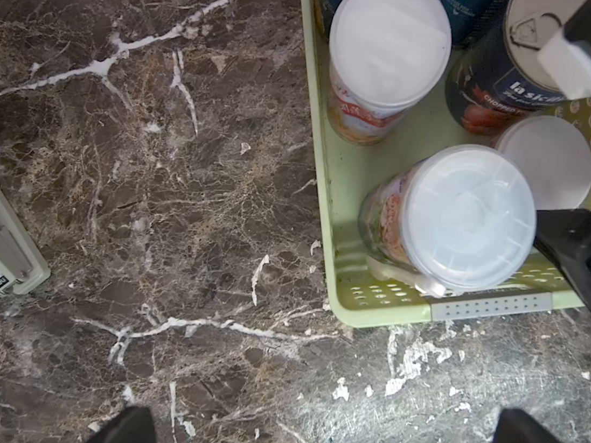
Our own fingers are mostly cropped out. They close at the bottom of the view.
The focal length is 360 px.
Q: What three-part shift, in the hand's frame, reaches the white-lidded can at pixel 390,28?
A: Right: 0.04 m, up: 0.09 m, forward: 0.16 m
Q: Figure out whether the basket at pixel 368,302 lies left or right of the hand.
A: Right
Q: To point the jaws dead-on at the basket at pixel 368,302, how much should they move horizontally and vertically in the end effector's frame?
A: Right: 0.03 m, down: 0.07 m
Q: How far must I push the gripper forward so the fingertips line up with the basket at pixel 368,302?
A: 0.14 m
